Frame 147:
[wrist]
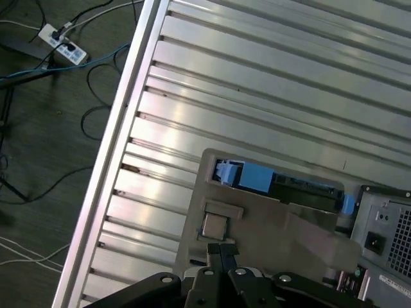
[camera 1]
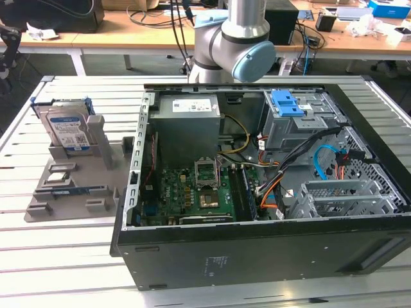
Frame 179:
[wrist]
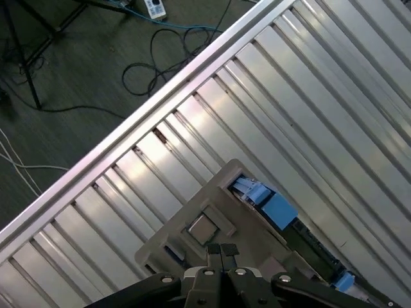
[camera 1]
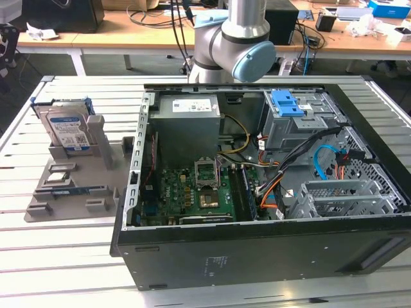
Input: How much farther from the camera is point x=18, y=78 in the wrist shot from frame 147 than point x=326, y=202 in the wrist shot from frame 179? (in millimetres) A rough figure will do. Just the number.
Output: 694
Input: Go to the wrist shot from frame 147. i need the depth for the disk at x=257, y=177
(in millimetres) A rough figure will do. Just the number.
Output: 219
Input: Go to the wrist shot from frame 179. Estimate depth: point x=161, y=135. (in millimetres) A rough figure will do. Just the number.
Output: 380
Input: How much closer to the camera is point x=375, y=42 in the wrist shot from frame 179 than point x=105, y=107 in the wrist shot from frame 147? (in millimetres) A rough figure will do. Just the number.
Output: 823
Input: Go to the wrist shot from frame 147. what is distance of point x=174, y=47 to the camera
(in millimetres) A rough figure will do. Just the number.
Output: 382
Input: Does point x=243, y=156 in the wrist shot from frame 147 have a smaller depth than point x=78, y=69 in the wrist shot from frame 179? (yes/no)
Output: yes
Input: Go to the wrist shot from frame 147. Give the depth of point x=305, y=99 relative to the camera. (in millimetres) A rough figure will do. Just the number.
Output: 385
